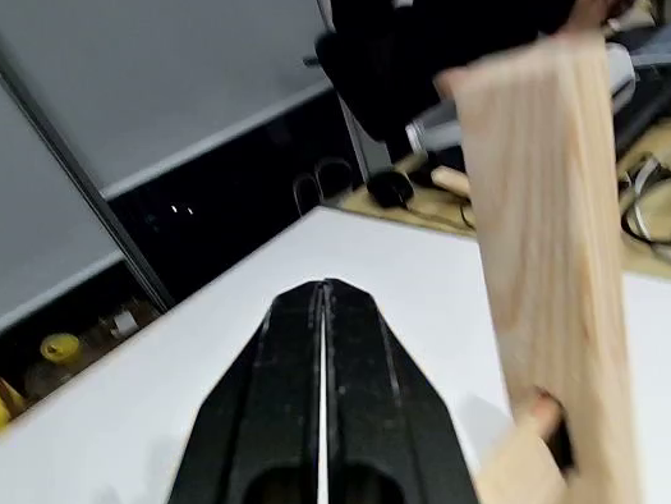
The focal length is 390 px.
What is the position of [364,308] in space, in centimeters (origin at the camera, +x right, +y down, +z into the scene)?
(0.6, 1.1, 7.7)

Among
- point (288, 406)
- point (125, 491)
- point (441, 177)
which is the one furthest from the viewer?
point (441, 177)

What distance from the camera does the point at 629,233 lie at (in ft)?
1.29

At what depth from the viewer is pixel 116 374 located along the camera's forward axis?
0.48 metres

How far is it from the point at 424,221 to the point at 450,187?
62 millimetres

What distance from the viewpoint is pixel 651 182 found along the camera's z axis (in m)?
0.44

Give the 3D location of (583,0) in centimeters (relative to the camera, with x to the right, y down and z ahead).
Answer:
(51.0, -51.7, 83.5)

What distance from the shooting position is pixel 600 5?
0.81 m

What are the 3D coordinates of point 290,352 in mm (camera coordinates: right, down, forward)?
(-8, 17, 65)

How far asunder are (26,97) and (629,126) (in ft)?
4.66

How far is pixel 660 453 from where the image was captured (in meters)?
0.23

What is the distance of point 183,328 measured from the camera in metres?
0.52

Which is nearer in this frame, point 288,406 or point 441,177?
point 288,406

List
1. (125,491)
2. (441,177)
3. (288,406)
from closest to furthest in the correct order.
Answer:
(288,406) → (125,491) → (441,177)

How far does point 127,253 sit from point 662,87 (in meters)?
1.47

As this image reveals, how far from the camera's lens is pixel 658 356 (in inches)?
10.90

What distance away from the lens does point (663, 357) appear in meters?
0.28

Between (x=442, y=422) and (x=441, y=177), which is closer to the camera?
(x=442, y=422)

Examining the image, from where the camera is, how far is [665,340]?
0.28 m

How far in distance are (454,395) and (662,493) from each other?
128 millimetres

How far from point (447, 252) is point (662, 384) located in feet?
0.77

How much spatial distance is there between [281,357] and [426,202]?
55.6 centimetres
